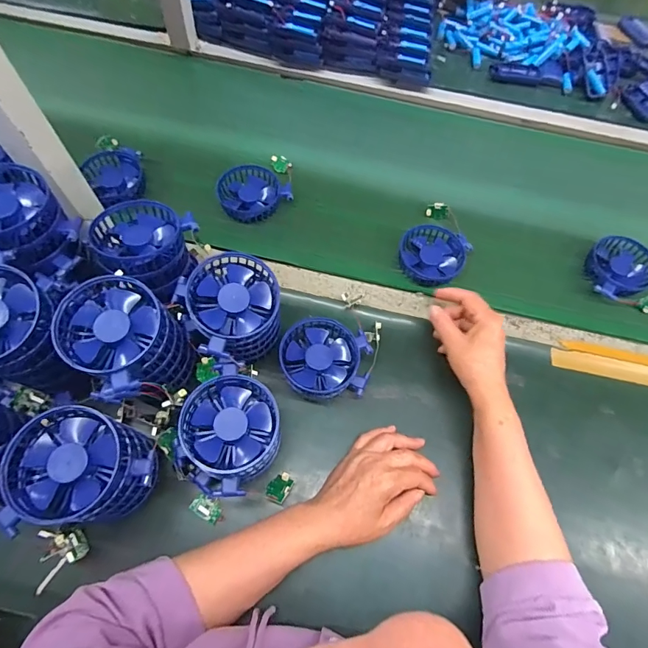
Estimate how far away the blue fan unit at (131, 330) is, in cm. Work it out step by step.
Opposite edges: (81, 283), (175, 390)
Real size ~ 14.5 cm
Size in pixels = sqrt((175 - 81)**2 + (390 - 283)**2) = 142 px
Focal length ~ 410 px
Distance = focal length * real size / size in pixels = 410 * 14.5 / 142 = 41.9 cm
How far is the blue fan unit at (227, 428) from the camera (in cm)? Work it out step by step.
Opposite edges: (227, 375), (227, 497)
Real size ~ 12.7 cm
Size in pixels = 497 - 375 = 122 px
Distance = focal length * real size / size in pixels = 410 * 12.7 / 122 = 42.7 cm
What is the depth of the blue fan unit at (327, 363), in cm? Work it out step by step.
Opposite edges: (278, 353), (376, 353)
Real size ~ 11.8 cm
Size in pixels = 376 - 278 = 98 px
Distance = focal length * real size / size in pixels = 410 * 11.8 / 98 = 49.4 cm
